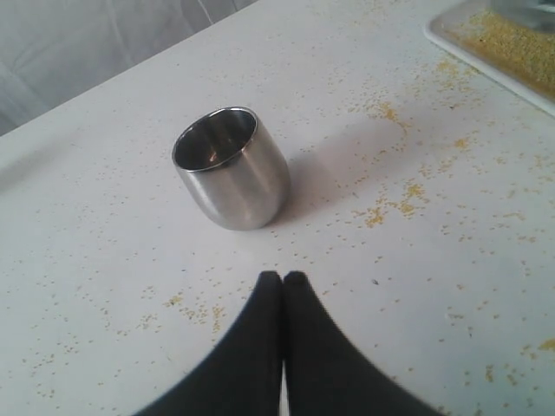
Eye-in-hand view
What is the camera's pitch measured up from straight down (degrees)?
47 degrees.
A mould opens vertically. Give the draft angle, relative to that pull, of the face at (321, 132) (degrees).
90 degrees.
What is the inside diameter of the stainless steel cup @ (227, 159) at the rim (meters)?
0.061 m.
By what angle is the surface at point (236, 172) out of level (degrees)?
85 degrees.
